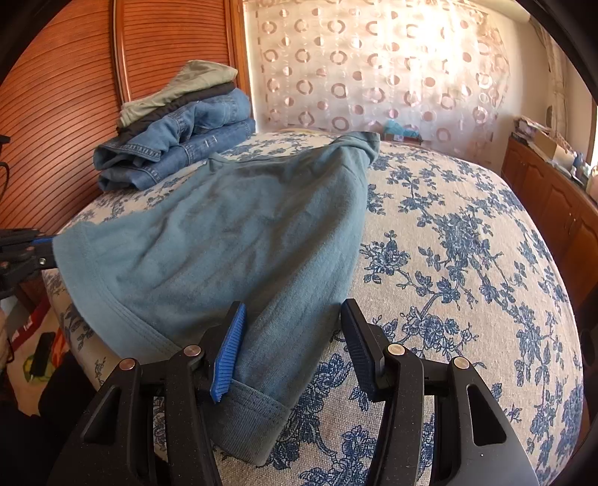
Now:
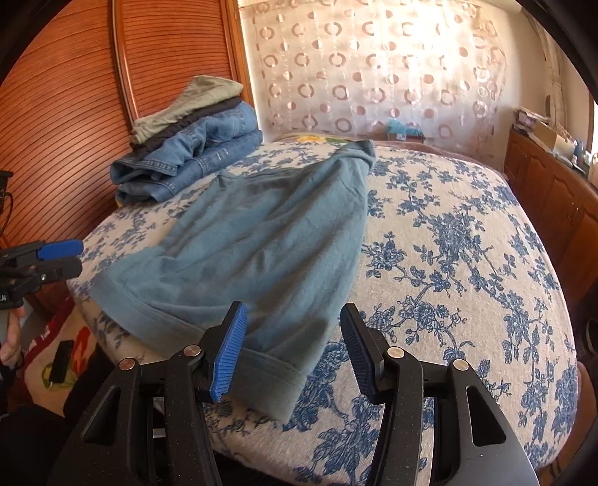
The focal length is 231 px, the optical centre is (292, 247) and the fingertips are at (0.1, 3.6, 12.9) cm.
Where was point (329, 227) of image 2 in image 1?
[328, 220]
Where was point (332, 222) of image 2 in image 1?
[331, 215]
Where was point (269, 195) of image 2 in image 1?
[261, 183]
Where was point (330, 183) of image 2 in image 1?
[331, 172]
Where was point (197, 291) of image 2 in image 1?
[174, 288]
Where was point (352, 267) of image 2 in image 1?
[350, 269]
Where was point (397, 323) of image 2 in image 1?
[400, 340]
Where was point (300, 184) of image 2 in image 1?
[296, 171]
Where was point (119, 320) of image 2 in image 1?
[86, 317]
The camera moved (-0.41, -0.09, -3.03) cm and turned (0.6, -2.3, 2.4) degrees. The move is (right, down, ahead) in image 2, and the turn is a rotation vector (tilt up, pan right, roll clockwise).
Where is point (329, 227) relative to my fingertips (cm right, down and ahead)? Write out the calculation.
Same point in image 1: (328, 220)
Lens distortion: small
With the camera's turn undone = (328, 220) rotated by (-0.6, 2.3, -2.4) degrees = (336, 221)
Parallax in x = 336 - 329 = 7 px, too small to triangulate
Depth by eye ~ 19.8 cm
Right of the camera = (x - centre x) * depth / focal length = (329 - 292) * 19.8 / 231 = 3.2 cm
Down from the camera = (y - centre y) * depth / focal length = (227 - 247) * 19.8 / 231 = -1.7 cm
Offset = (right, down, depth) - fingertips = (3.2, -1.7, 19.8) - (0.1, 3.6, 12.9) = (3.1, -5.3, 6.9) cm
Between the fingers? no
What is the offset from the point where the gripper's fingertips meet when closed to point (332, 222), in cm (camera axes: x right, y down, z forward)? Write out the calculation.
Same point in image 1: (331, 215)
Lens distortion: small
With the camera's turn undone = (331, 215) rotated by (-0.6, 2.3, -2.4) degrees = (339, 215)
Parallax in x = 339 - 332 = 7 px, too small to triangulate
Depth by eye ~ 20.2 cm
Right of the camera = (x - centre x) * depth / focal length = (332 - 292) * 20.2 / 231 = 3.5 cm
Down from the camera = (y - centre y) * depth / focal length = (222 - 247) * 20.2 / 231 = -2.2 cm
Offset = (right, down, depth) - fingertips = (3.5, -2.2, 20.2) - (0.1, 3.6, 12.9) = (3.4, -5.8, 7.3) cm
Between the fingers? no
